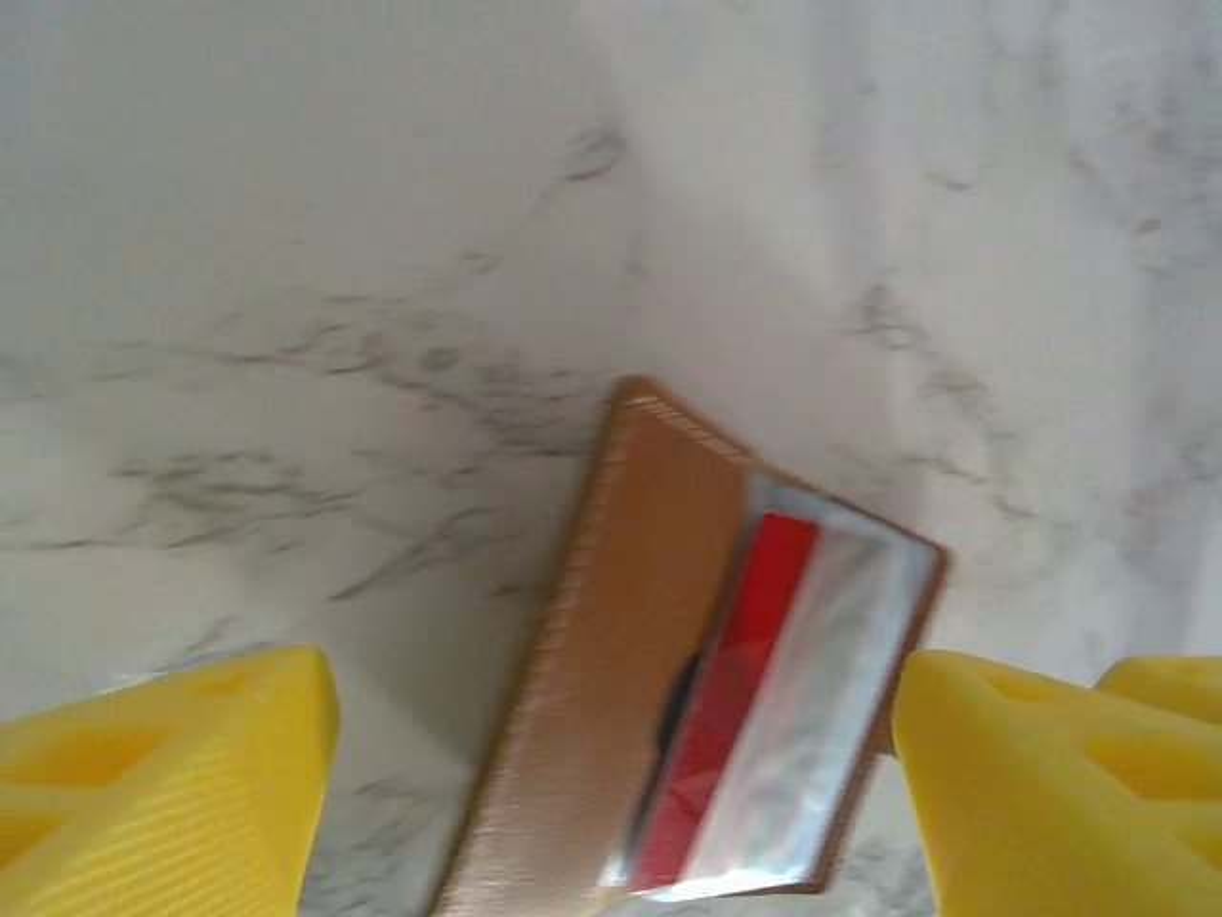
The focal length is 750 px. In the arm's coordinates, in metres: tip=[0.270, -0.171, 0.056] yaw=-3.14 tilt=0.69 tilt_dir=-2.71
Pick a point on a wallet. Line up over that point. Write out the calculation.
Wallet: pixel (690, 740)
Spot straight below the gripper: (461, 572)
Gap right in the picture: about 0.040 m
Gap up in the picture: about -0.039 m
Picture right, in the arm's axes = (cos(yaw), sin(yaw)) = (cos(-3.14), sin(-3.14)) = (-1.000, -0.002)
Picture up, in the arm's axes = (-sin(yaw), cos(yaw)) = (0.002, -1.000)
Move = gap right * picture right + gap up * picture up = 0.040 * (-1.000, -0.002) + (-0.039) * (0.002, -1.000) = (-0.040, 0.039) m
New position = tip + move = (0.270, -0.171) + (-0.040, 0.039) = (0.230, -0.132) m
Distance to move = sqrt((-0.040)^2 + 0.039^2) = 0.056 m
Lined up to begin with (within 0.02 m)? 0.056 >= 0.02, so no
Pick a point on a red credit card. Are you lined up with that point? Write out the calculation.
Red credit card: pixel (783, 545)
Spot straight below the gripper: (461, 572)
Gap right in the picture: about 0.063 m
Gap up in the picture: about -0.003 m
Picture right, in the arm's axes = (cos(yaw), sin(yaw)) = (cos(-3.14), sin(-3.14)) = (-1.000, -0.002)
Picture up, in the arm's axes = (-sin(yaw), cos(yaw)) = (0.002, -1.000)
Move = gap right * picture right + gap up * picture up = 0.063 * (-1.000, -0.002) + (-0.003) * (0.002, -1.000) = (-0.063, 0.003) m
New position = tip + move = (0.270, -0.171) + (-0.063, 0.003) = (0.207, -0.168) m
Distance to move = sqrt((-0.063)^2 + 0.003^2) = 0.063 m
Lined up (within 0.02 m)? 0.063 >= 0.02, so no
